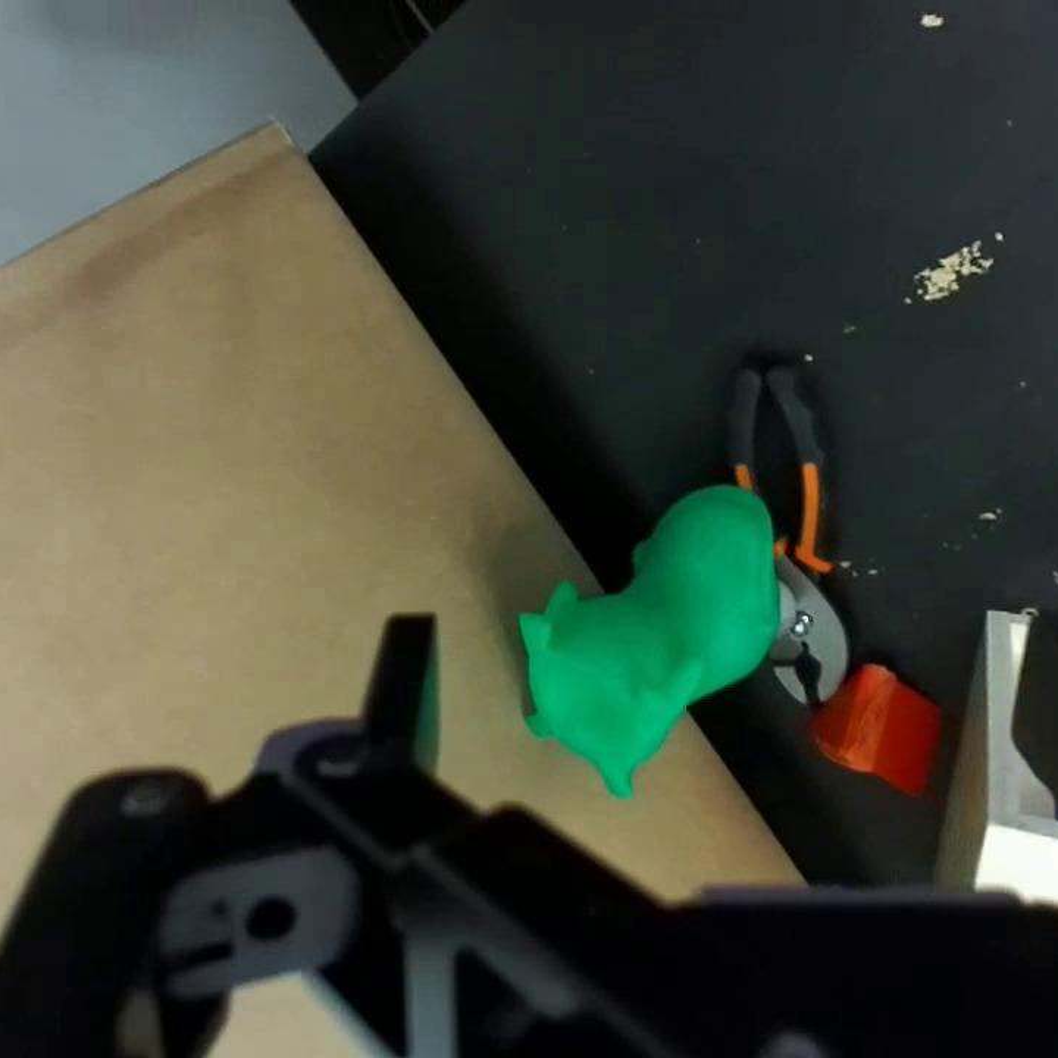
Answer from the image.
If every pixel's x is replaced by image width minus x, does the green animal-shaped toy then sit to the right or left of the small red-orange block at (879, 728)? right
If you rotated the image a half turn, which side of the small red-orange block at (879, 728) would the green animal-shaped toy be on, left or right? right
